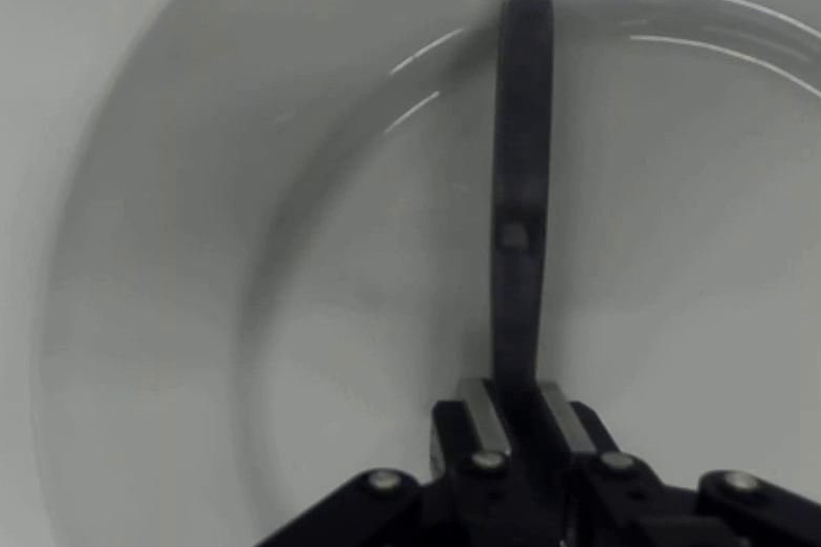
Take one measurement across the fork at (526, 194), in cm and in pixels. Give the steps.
Physical size: about 1.1 cm
Edge pixels: (492, 193), (547, 196)
Apparent size = sqrt((547 - 492)^2 + (196 - 193)^2) = 55 px
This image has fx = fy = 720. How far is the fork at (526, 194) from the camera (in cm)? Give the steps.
Distance from the camera = focal length * physical size / apparent size = 720 * 1.1 / 55 = 14.4 cm
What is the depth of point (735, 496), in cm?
11.7
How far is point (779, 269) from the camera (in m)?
0.166
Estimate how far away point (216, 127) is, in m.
0.148
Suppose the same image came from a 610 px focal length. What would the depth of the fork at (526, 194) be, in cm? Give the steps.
Distance from the camera = focal length * physical size / apparent size = 610 * 1.1 / 55 = 12.2 cm
